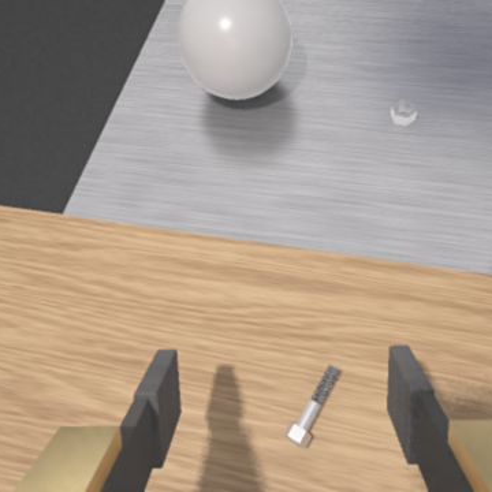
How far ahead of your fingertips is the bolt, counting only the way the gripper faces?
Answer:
1.0 inches
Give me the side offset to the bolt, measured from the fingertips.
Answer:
0.5 inches right
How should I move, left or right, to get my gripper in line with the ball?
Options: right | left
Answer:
left
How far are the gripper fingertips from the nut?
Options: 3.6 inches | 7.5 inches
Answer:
7.5 inches
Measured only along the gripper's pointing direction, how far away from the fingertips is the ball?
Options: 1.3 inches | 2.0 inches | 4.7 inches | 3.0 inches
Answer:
4.7 inches
